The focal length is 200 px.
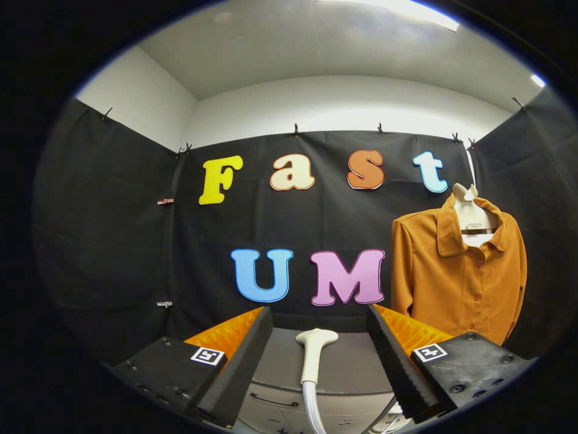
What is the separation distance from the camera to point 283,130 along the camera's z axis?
47.37 inches

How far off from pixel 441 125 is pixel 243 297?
185.8cm

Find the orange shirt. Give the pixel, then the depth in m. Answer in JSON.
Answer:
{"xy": [459, 272], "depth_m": 0.312}

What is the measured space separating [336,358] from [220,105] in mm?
2090

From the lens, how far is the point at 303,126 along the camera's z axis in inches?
46.45

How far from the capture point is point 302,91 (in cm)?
129.4

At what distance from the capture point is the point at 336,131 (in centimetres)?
107.7

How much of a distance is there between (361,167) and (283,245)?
629 mm

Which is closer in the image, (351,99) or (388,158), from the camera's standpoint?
(388,158)

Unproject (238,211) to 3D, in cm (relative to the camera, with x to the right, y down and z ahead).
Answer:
(-28.2, -3.7, 106.6)

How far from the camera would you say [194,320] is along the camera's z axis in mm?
1000

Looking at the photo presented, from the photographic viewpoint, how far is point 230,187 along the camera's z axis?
1.102 m

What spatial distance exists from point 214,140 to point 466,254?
1.619 m

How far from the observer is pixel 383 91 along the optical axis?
45.02 inches

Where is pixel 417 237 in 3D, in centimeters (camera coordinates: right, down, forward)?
(29.1, 5.1, 37.9)

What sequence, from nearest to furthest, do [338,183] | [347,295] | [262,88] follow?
[347,295] → [338,183] → [262,88]

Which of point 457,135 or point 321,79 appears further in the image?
point 321,79

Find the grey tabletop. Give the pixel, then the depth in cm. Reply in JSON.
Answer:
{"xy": [344, 361], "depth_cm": 35.9}

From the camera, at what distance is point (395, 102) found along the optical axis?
109.4 cm
